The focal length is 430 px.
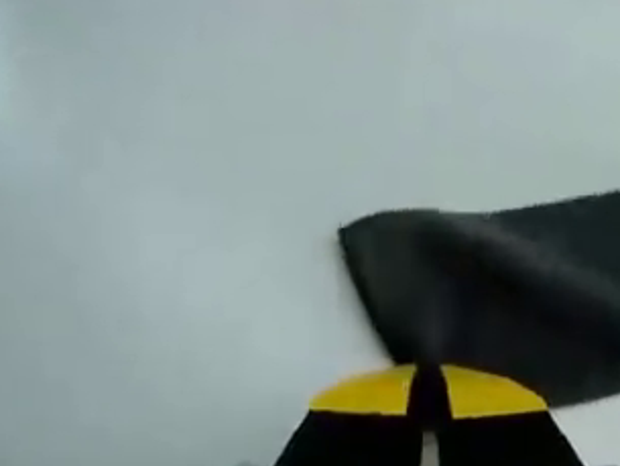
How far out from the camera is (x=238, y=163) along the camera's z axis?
23.8 cm

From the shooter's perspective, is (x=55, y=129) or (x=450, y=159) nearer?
(x=450, y=159)

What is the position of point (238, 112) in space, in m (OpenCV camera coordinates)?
(-0.049, -0.076, 0.273)

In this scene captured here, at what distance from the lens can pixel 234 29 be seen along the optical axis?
1.235 feet

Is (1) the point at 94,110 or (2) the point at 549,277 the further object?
(1) the point at 94,110

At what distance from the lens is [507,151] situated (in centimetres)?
21.8

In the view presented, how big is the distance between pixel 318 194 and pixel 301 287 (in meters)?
0.054

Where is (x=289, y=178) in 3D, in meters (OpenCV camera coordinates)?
(-0.011, -0.028, 0.225)

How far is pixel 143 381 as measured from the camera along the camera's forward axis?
151mm

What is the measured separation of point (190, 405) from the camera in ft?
0.475

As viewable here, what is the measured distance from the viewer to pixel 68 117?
0.989 feet

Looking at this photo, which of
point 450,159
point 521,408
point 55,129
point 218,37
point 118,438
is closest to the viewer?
point 521,408

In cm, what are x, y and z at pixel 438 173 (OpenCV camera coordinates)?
(6.4, -3.0, 21.0)

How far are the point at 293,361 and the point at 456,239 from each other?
0.082 m

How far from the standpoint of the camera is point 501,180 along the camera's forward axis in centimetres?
20.1

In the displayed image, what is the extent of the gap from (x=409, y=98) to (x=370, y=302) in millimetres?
157

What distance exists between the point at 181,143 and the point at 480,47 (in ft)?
0.826

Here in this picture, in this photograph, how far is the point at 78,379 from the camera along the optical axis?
15.0 cm

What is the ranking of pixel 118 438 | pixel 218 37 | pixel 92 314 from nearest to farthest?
pixel 118 438
pixel 92 314
pixel 218 37

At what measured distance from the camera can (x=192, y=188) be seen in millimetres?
229

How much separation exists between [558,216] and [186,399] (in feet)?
0.582

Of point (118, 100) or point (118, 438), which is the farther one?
point (118, 100)

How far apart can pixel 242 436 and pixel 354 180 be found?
0.134 metres
